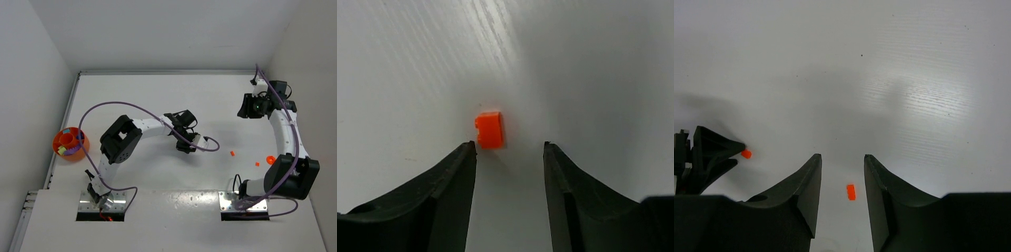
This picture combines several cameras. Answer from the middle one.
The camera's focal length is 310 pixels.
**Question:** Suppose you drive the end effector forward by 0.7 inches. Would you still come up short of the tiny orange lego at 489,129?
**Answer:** No

